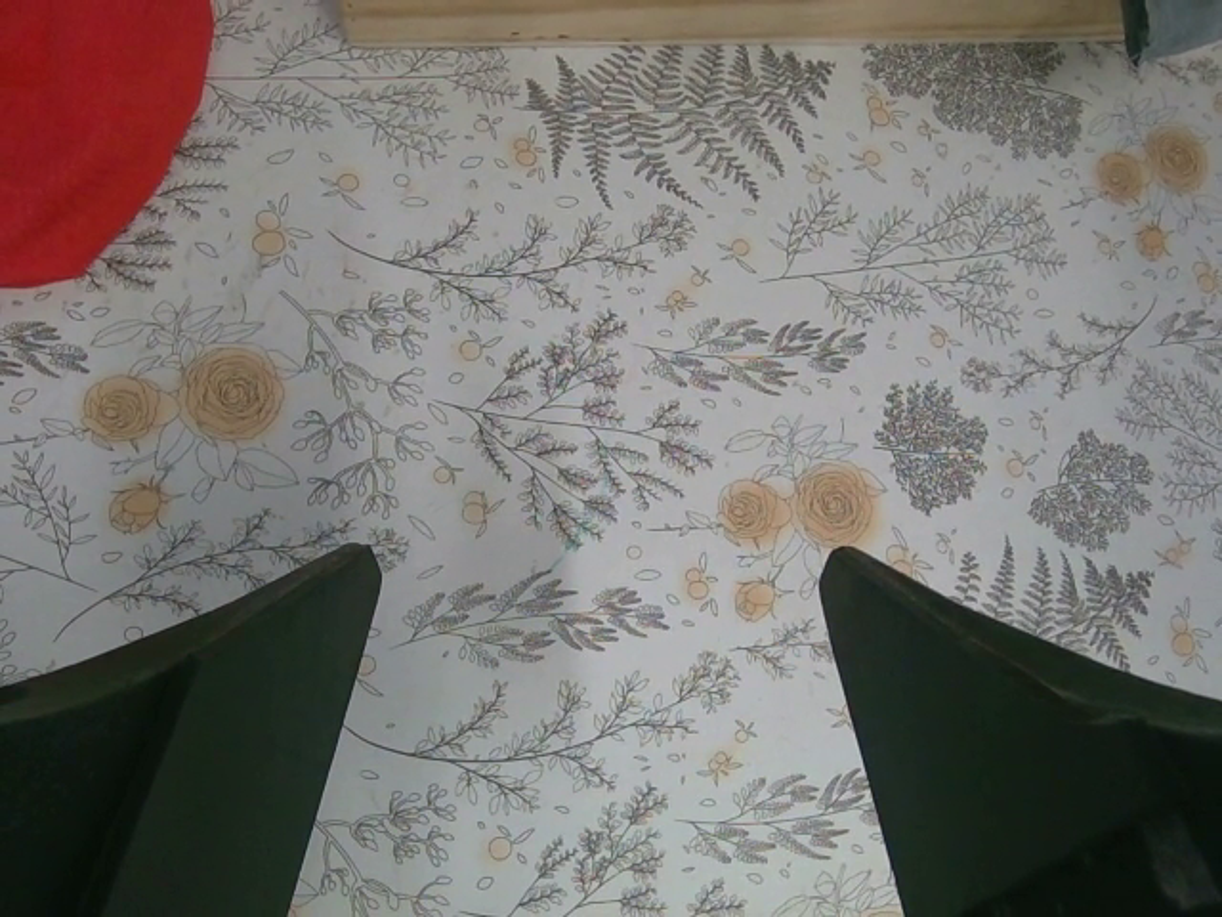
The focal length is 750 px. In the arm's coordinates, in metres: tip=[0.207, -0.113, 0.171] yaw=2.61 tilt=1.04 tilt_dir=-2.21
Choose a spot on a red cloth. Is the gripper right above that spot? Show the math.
Red cloth: at (100, 75)
Going straight down, the gripper lands at: (531, 574)
Gap right in the picture ≈ -0.168 m
Gap up in the picture ≈ 0.185 m
Picture right, in the arm's axes = (cos(yaw), sin(yaw)) = (cos(2.61), sin(2.61)) = (-0.862, 0.507)
Picture up, in the arm's axes = (-sin(yaw), cos(yaw)) = (-0.507, -0.862)
Move = gap right · picture right + gap up · picture up = -0.168 · (-0.862, 0.507) + 0.185 · (-0.507, -0.862) = (0.051, -0.245) m
Goal = tip + move = (0.207, -0.113) + (0.051, -0.245) = (0.258, -0.358) m
Length of the move = √(0.051² + (-0.245)²) = 0.250 m
Lined up (within 0.02 m)? 0.250 ≥ 0.02, so no
